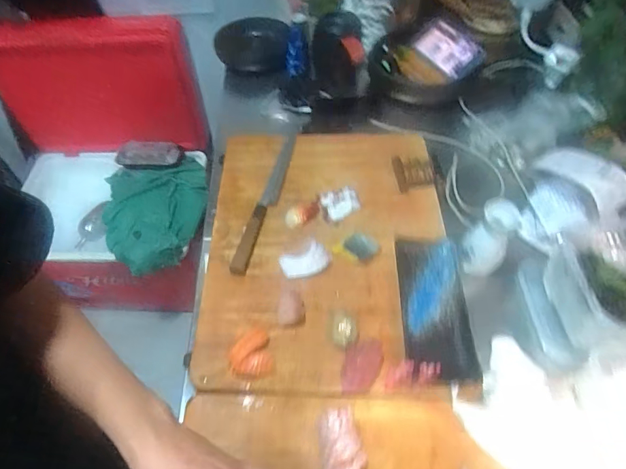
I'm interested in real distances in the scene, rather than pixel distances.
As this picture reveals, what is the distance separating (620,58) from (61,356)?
824 mm

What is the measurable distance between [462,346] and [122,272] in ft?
3.384

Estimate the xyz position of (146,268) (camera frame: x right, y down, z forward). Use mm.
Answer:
(-477, 96, 1148)

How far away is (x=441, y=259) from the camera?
62.6 centimetres

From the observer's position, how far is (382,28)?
3.325 feet

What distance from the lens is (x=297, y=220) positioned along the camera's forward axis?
69.3cm

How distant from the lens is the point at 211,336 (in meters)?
0.572

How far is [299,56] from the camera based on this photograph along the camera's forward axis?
94.9 cm

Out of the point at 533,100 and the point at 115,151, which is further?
the point at 115,151

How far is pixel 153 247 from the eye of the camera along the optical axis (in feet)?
3.848

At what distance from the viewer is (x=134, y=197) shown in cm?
121.3

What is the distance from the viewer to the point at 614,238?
605 millimetres

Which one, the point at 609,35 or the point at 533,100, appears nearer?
the point at 609,35

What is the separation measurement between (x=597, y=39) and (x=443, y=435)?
658mm

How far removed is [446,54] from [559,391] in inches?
27.16

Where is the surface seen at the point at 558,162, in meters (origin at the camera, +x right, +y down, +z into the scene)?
(0.388, -0.116, 0.704)

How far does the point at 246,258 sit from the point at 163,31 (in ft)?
2.502

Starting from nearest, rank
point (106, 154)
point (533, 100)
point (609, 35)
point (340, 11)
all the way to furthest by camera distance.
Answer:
point (609, 35), point (533, 100), point (340, 11), point (106, 154)

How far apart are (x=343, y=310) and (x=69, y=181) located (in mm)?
1203

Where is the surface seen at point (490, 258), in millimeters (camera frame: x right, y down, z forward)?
(269, 37, 666)

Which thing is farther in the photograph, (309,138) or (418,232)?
(309,138)

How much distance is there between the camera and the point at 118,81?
1.228m

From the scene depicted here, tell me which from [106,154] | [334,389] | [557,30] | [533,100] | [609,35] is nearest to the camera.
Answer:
[334,389]
